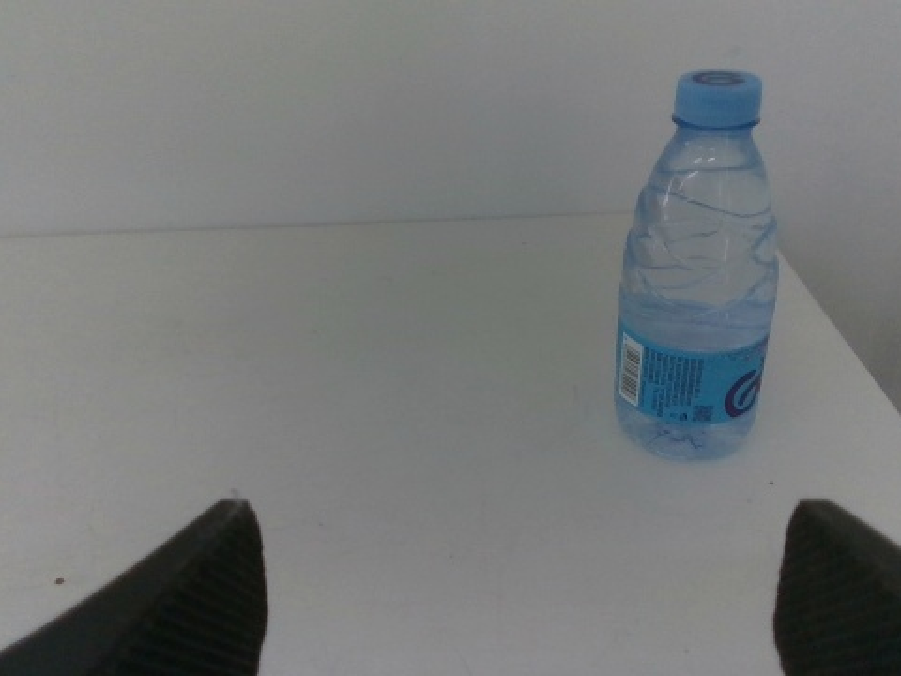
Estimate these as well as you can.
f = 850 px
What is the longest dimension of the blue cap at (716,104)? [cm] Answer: 3.0
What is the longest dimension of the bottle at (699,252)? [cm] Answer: 16.9
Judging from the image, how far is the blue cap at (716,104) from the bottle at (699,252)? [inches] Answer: 2.3
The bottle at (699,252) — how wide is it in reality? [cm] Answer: 6.4
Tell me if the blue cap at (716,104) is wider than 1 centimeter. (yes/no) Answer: yes
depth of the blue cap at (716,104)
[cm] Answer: 31.1
